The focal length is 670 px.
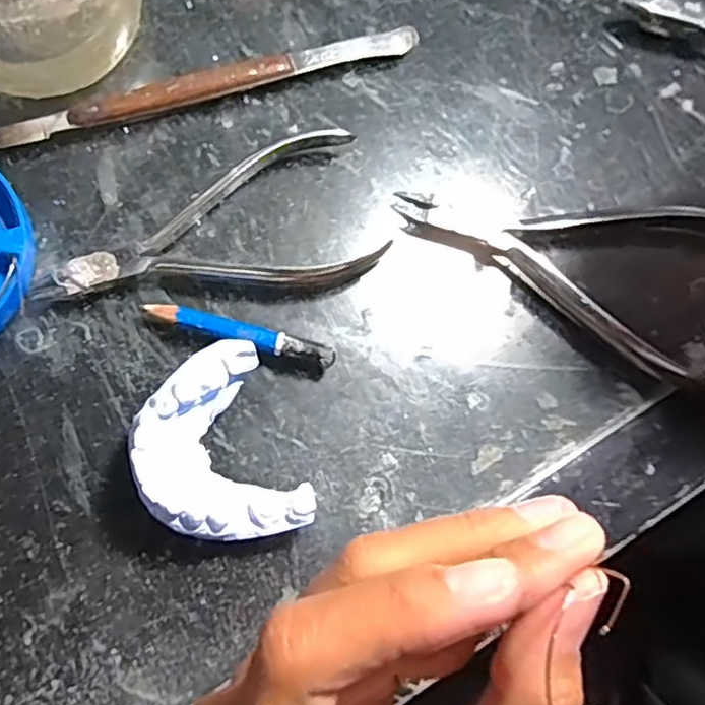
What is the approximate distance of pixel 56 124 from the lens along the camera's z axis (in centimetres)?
22.4

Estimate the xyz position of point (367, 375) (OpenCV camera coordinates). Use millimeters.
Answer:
(3, 7, 233)

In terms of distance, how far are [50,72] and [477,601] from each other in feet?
0.716

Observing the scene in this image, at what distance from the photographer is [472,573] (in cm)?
11.8

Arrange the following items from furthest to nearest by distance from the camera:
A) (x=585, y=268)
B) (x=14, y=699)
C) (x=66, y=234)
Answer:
(x=585, y=268) > (x=66, y=234) > (x=14, y=699)

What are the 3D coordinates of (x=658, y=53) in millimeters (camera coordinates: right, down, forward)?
(113, -114, 273)

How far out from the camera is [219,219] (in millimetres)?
234

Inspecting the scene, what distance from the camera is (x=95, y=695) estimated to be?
0.199 metres

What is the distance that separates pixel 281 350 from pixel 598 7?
18.6cm

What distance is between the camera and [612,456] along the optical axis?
24.1 cm

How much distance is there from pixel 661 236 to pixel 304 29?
0.150m

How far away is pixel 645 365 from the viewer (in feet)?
0.780

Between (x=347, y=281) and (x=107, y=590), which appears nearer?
(x=107, y=590)

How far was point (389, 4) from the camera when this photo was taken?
0.862 ft

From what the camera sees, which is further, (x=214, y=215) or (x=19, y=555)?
(x=214, y=215)

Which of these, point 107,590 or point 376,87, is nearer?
point 107,590

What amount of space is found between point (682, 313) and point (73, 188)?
218 millimetres

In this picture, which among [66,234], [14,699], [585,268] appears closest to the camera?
[14,699]

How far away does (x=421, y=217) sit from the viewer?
23.7 centimetres

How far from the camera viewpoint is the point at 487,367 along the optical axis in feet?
0.788

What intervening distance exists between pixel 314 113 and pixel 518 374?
0.120 meters

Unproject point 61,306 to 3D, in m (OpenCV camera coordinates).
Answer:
(-0.101, -0.016, 0.217)

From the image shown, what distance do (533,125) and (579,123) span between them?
0.056ft
